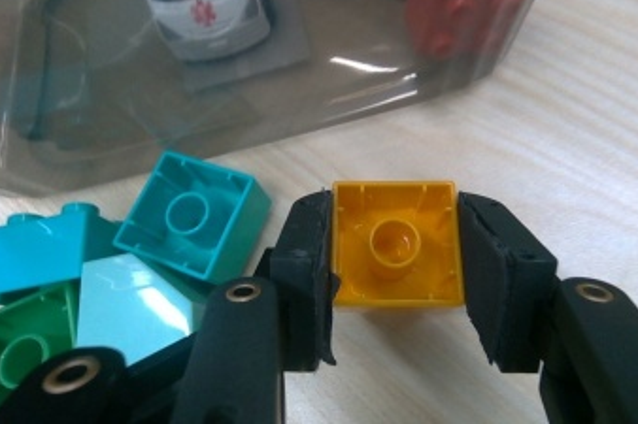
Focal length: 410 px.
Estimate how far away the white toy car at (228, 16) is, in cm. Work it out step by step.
Real size ≈ 4.2 cm
Edge pixels: (153, 16), (272, 16)
Apparent size = 272 − 153 = 119 px
Distance from the camera = focal length × real size ÷ apparent size = 410 × 4.2 ÷ 119 = 14.5 cm
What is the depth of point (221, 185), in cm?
12.7
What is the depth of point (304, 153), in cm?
14.7
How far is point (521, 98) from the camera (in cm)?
14.7
